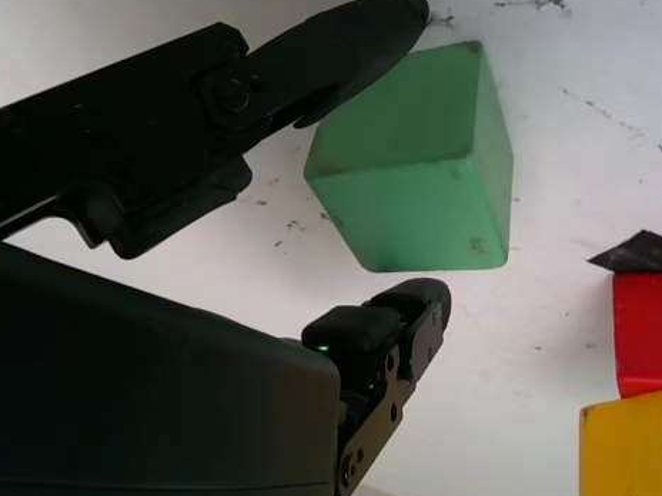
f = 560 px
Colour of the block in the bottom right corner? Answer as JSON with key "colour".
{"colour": "yellow"}

From the camera's point of view, which is nearer: the point at (410, 99) or the point at (176, 14)? Tell me briefly.
The point at (410, 99), it seems.

Estimate the camera's range to the point at (527, 197). Tell me briefly.
Depth: 0.210 m.

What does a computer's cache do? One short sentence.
It stores frequently used data so it can be accessed faster.

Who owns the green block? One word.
Unknown

I need to know which is nearer the camera, the point at (186, 6) or the green block at (415, 174). Tell me briefly.
The green block at (415, 174) sits closer.

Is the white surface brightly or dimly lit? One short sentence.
The white surface is brightly lit.

